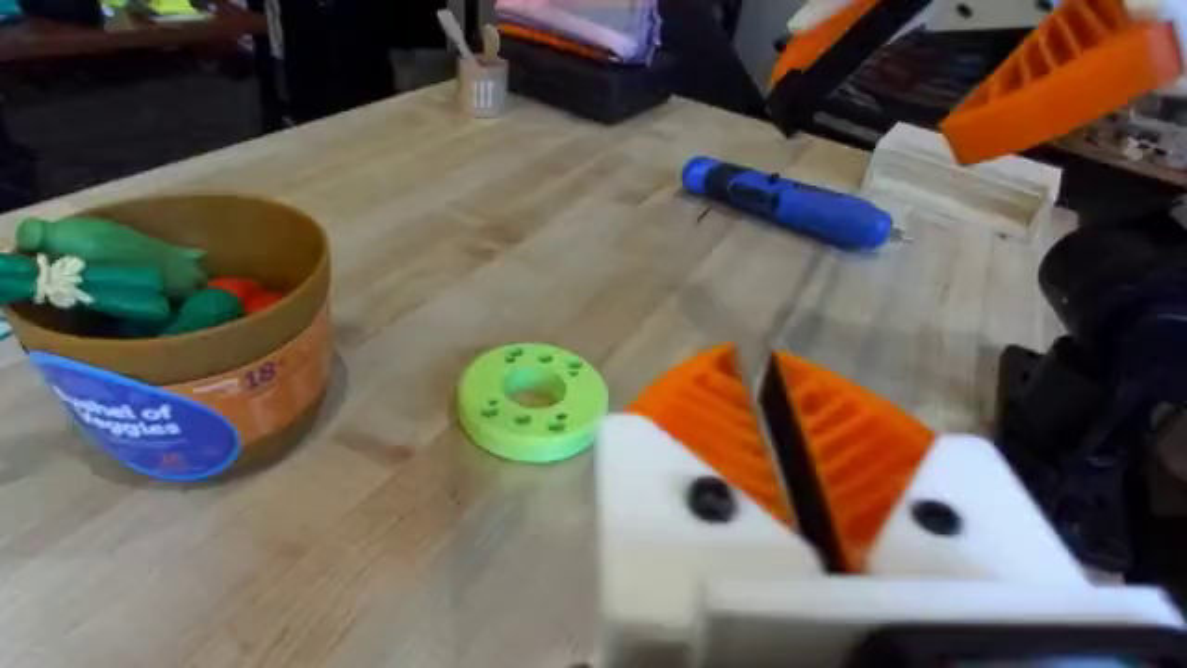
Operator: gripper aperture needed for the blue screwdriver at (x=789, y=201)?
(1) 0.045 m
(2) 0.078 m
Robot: 1
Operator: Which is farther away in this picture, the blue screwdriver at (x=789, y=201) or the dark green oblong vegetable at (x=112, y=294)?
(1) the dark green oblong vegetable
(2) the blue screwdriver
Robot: 2
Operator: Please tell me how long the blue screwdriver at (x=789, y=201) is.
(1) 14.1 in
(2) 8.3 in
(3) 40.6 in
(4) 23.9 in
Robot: 2
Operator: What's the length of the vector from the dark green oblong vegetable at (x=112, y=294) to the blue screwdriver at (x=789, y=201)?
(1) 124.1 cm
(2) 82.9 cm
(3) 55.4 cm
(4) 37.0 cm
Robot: 3
